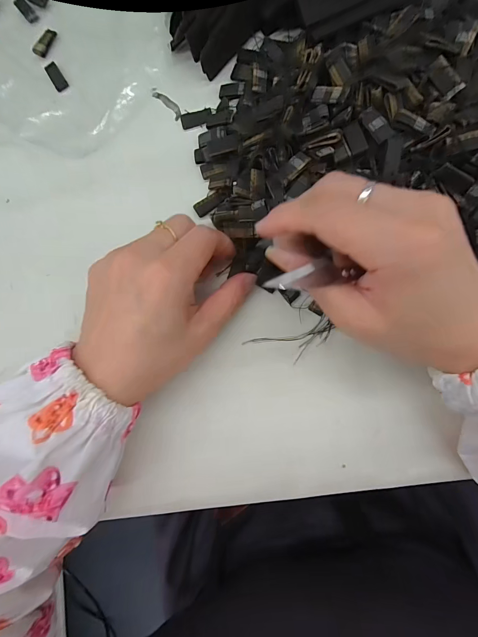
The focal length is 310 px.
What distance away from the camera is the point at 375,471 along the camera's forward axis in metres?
0.19

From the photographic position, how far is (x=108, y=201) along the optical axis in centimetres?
25.1

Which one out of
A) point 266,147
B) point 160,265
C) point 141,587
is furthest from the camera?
point 141,587

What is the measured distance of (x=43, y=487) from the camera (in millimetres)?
135

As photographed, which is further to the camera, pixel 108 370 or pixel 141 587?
pixel 141 587

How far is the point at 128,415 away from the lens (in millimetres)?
165

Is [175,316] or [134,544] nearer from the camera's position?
[175,316]

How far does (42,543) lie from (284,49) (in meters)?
0.35

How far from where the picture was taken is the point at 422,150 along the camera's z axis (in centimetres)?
18.1

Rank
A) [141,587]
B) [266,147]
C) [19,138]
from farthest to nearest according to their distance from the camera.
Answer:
1. [141,587]
2. [19,138]
3. [266,147]

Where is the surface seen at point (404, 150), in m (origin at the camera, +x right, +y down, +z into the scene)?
(0.099, -0.100, 0.182)

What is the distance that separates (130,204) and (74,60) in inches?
4.70

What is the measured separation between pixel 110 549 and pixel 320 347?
511 mm

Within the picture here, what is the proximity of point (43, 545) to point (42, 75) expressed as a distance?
0.34 meters

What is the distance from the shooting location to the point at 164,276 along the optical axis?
0.500ft

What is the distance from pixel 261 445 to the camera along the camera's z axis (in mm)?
206

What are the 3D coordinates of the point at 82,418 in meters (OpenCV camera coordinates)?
(-0.076, 0.048, 0.148)

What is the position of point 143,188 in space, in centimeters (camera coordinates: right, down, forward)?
(-8.2, -11.2, 26.4)

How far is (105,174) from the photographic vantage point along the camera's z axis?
0.800 ft

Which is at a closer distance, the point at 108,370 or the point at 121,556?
the point at 108,370

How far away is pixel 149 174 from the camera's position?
0.26 m

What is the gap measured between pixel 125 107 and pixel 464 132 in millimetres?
234

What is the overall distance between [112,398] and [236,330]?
0.09 meters
